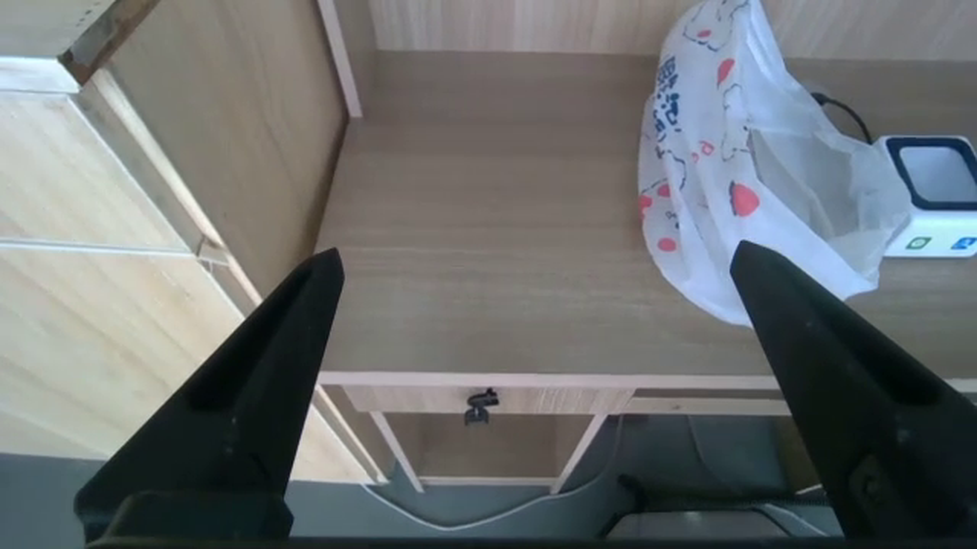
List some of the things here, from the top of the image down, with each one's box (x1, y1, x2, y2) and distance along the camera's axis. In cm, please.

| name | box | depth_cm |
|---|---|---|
| white plastic bag | [638, 0, 910, 325] | 41.0 |
| light wooden cabinet | [0, 0, 383, 482] | 31.0 |
| white electronic device | [876, 136, 977, 258] | 48.6 |

